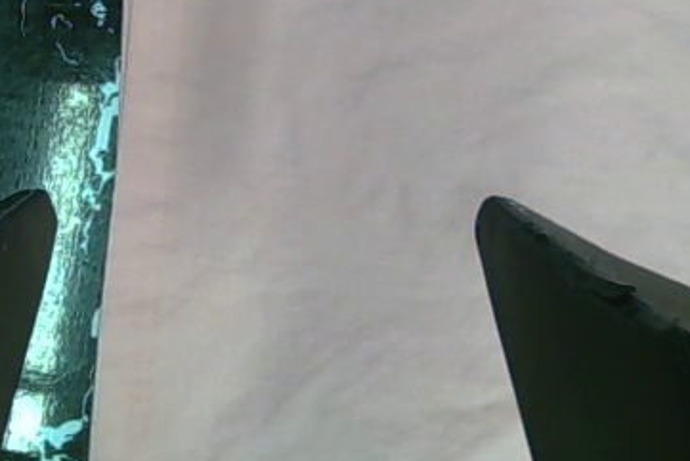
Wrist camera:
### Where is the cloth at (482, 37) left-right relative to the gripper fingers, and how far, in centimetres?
It comes to 9.4cm to the right.

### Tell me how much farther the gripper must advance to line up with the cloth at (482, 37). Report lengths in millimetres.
Something like 163mm.

